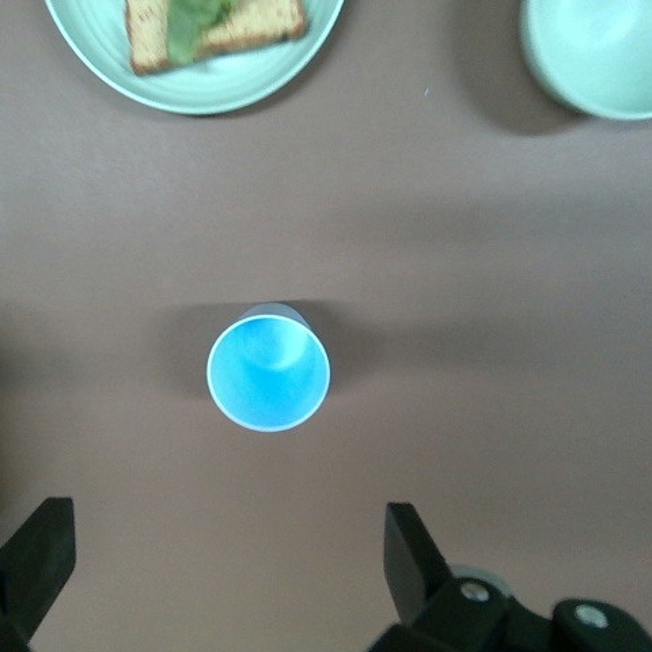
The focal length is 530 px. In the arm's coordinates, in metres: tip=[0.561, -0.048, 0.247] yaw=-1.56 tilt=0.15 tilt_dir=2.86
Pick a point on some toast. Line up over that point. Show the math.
Toast: at (257, 23)
Spot straight below the gripper: (264, 336)
Offset right in the image ~ 0.001 m
Offset up in the image ~ 0.212 m
Image right, in the arm's axes = (cos(yaw), sin(yaw)) = (cos(-1.56), sin(-1.56)) = (0.011, -1.000)
Image up, in the arm's axes = (-sin(yaw), cos(yaw)) = (1.000, 0.011)
Move = offset right * image right + offset up * image up = 0.001 * (0.011, -1.000) + 0.212 * (1.000, 0.011) = (0.212, 0.001) m
Goal = tip + move = (0.561, -0.048) + (0.212, 0.001) = (0.773, -0.047) m
Length of the move = sqrt(0.212**2 + 0.001**2) = 0.212 m
Lined up to begin with (within 0.02 m)? 0.212 >= 0.02, so no
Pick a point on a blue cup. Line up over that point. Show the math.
Blue cup: at (269, 372)
Spot straight below the gripper: (264, 336)
Offset right in the image ~ 0.004 m
Offset up in the image ~ -0.029 m
Image right, in the arm's axes = (cos(yaw), sin(yaw)) = (cos(-1.56), sin(-1.56)) = (0.011, -1.000)
Image up, in the arm's axes = (-sin(yaw), cos(yaw)) = (1.000, 0.011)
Move = offset right * image right + offset up * image up = 0.004 * (0.011, -1.000) + (-0.029) * (1.000, 0.011) = (-0.029, -0.004) m
Goal = tip + move = (0.561, -0.048) + (-0.029, -0.004) = (0.532, -0.052) m
Length of the move = sqrt((-0.029)**2 + (-0.004)**2) = 0.029 m
Lined up to begin with (within 0.02 m)? 0.029 >= 0.02, so no
